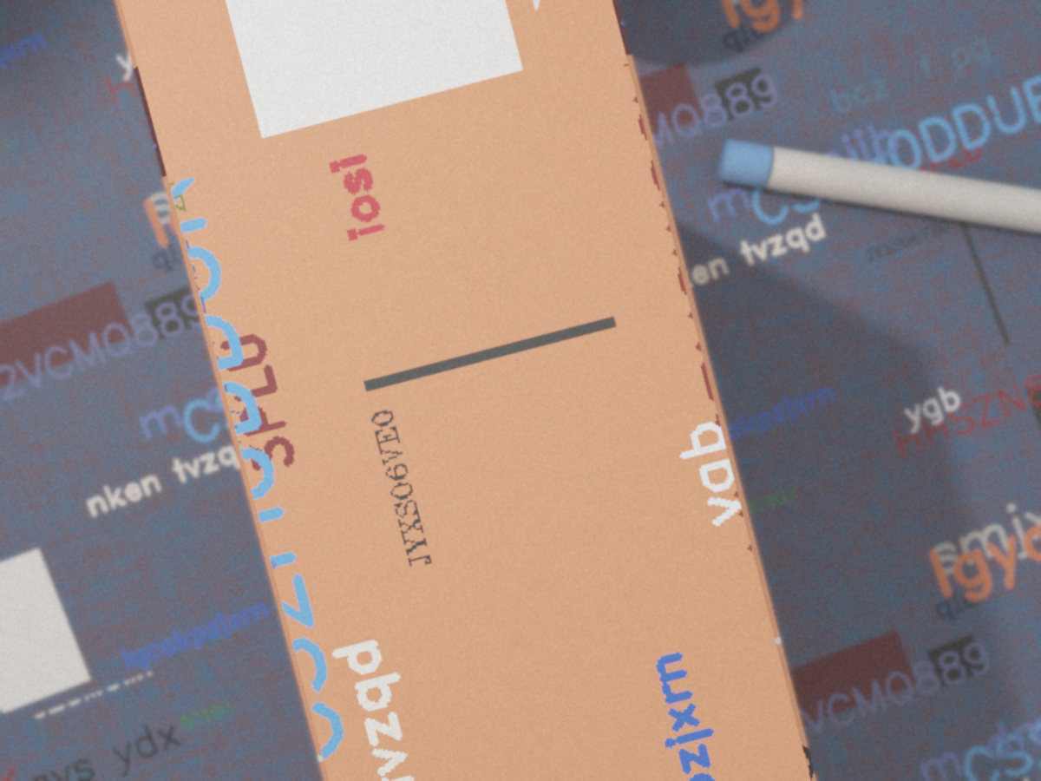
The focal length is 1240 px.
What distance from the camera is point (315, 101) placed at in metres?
0.149

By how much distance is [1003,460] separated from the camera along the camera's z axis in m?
0.370

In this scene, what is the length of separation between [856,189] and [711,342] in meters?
0.060

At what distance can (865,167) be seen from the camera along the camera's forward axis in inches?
14.03

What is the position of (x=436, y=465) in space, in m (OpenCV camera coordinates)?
(-0.010, 0.009, 0.150)

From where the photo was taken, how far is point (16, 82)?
0.367m

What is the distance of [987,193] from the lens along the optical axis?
1.168ft

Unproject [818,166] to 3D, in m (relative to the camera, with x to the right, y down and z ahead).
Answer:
(0.085, -0.064, 0.356)

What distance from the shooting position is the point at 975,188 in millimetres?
356

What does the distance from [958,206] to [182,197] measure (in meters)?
0.268

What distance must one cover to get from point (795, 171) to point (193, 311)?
0.594 ft

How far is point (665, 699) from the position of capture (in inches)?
5.95

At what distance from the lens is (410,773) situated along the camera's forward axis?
151 mm

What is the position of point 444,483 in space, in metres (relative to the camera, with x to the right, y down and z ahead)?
(-0.009, 0.011, 0.150)

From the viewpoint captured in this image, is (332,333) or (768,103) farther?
(768,103)

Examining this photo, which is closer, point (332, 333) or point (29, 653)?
point (332, 333)

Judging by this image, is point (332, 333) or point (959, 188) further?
point (959, 188)

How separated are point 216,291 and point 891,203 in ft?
0.844

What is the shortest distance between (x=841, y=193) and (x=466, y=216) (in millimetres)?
234

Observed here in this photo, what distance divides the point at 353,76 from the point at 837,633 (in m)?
0.274

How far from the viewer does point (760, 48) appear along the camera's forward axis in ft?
1.201
